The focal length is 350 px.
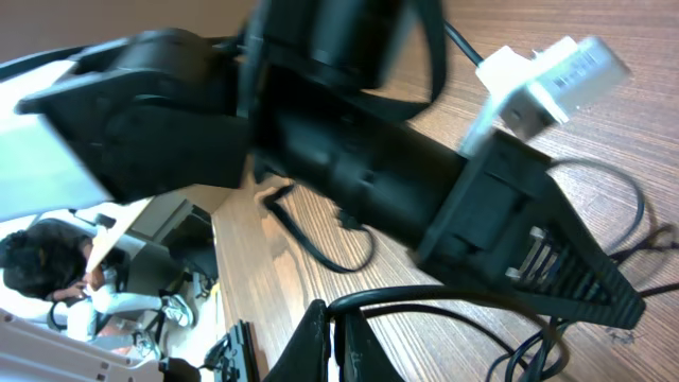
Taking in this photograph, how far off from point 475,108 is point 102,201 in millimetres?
444

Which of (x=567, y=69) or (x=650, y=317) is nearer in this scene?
(x=567, y=69)

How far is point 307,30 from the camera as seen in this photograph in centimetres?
14.7

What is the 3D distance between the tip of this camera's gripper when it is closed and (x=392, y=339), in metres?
0.318

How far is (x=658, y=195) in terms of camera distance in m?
0.283

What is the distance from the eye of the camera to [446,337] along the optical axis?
34.1cm

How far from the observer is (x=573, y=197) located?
32.6 cm

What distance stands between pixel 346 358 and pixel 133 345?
9.206 feet

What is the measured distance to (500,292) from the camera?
0.149 meters

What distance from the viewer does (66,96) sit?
12.8 cm

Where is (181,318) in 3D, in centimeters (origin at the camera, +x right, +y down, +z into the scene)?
(-98.7, 82.5, 218.9)

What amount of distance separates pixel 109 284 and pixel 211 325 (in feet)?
2.168

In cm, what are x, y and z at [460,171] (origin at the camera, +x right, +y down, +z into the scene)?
(5.7, -0.8, 15.6)

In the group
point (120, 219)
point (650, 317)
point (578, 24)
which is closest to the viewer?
point (650, 317)

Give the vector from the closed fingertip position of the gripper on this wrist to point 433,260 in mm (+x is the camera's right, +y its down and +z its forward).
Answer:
(39, -7, 43)

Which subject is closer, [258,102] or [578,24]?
[258,102]

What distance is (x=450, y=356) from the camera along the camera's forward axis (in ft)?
1.080

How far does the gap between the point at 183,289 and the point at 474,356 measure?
2.484m

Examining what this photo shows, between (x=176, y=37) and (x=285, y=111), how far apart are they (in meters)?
0.060

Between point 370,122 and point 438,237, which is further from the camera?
point 370,122

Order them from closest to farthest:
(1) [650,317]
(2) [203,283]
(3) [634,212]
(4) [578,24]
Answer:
(1) [650,317] → (3) [634,212] → (4) [578,24] → (2) [203,283]

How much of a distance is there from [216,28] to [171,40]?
64.2 cm

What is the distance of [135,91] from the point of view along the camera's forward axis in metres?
0.132

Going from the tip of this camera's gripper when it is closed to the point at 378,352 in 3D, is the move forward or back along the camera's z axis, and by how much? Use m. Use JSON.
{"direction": "back", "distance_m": 0.030}

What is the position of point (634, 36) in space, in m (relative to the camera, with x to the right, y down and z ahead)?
(0.321, -0.165, 0.366)

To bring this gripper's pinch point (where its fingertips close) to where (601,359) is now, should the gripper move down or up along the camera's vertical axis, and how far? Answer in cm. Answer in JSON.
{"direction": "down", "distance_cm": 9.3}

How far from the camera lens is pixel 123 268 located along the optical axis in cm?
216.9
